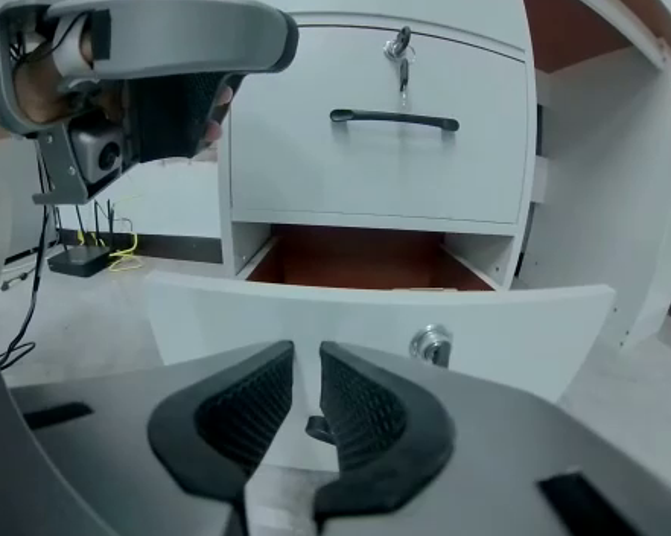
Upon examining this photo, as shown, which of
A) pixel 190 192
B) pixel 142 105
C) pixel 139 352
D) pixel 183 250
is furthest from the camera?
pixel 183 250

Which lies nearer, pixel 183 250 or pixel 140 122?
pixel 140 122

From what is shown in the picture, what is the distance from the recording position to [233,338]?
116 mm

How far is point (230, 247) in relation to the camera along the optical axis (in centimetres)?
21.9

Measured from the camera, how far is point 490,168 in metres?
0.193

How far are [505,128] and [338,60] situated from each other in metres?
0.177

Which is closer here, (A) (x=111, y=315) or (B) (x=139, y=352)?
(B) (x=139, y=352)

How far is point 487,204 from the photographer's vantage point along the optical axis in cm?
20.8

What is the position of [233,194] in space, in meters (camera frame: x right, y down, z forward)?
(-0.097, -0.069, 0.197)

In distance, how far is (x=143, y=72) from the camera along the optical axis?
4.7 cm

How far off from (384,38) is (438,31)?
0.057 meters

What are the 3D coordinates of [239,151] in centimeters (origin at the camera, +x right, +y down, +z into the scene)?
(-8.8, -10.6, 18.2)

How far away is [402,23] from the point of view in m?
0.137

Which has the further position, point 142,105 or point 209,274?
point 209,274

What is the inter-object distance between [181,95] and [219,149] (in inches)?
3.97

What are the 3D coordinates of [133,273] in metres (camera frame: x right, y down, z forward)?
(-0.670, 0.042, 0.606)

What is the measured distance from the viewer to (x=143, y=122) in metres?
0.093

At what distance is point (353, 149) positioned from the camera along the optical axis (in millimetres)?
186

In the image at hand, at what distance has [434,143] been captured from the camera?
184 mm

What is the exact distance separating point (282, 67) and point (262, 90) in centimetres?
12.6

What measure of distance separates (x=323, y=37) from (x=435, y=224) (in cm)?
20.5

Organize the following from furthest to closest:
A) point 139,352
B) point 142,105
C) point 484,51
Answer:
point 139,352 → point 484,51 → point 142,105

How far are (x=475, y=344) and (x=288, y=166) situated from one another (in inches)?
7.70
